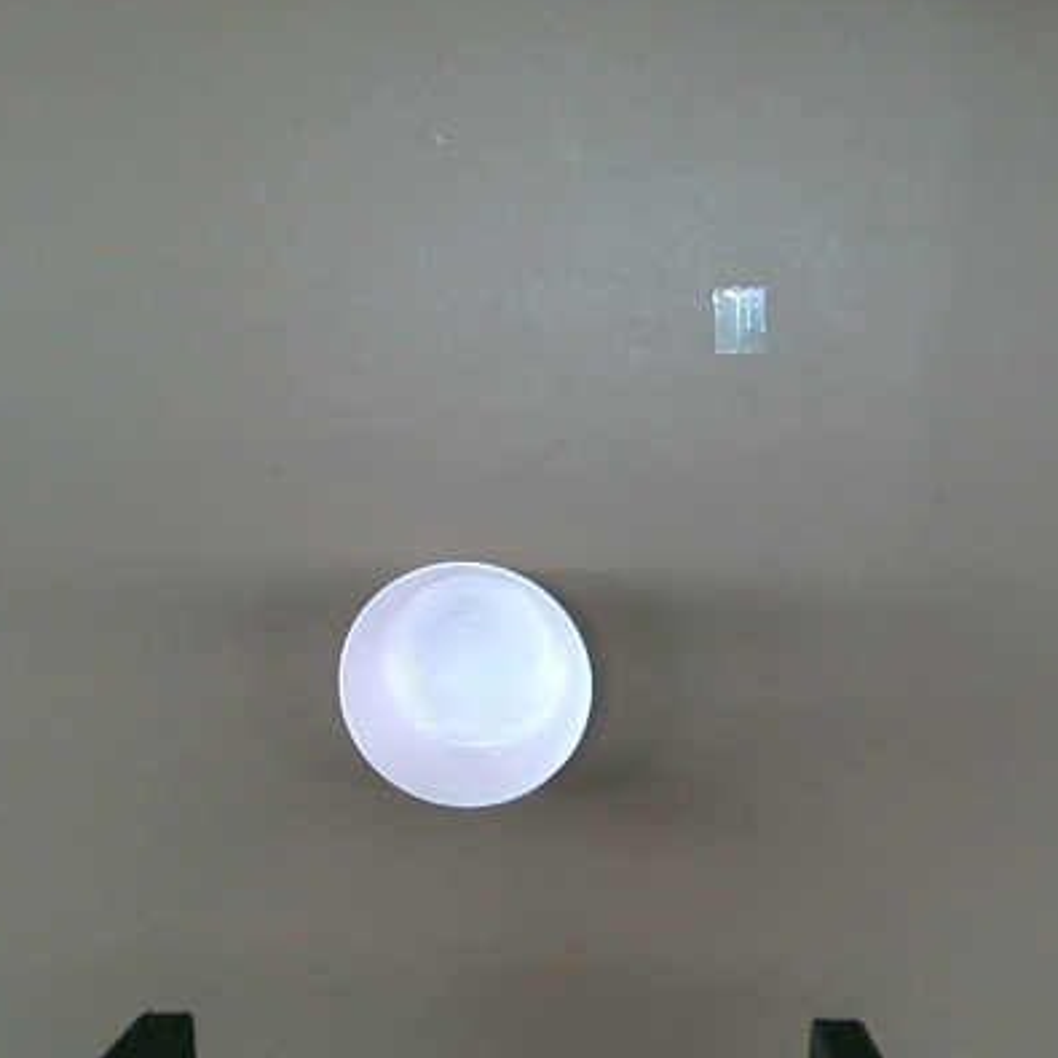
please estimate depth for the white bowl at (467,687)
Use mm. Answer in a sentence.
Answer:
Relative to the camera, the white bowl at (467,687) sits at a depth of 537 millimeters.
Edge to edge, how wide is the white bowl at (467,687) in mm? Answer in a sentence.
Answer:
The width across the white bowl at (467,687) works out to 122 millimeters.
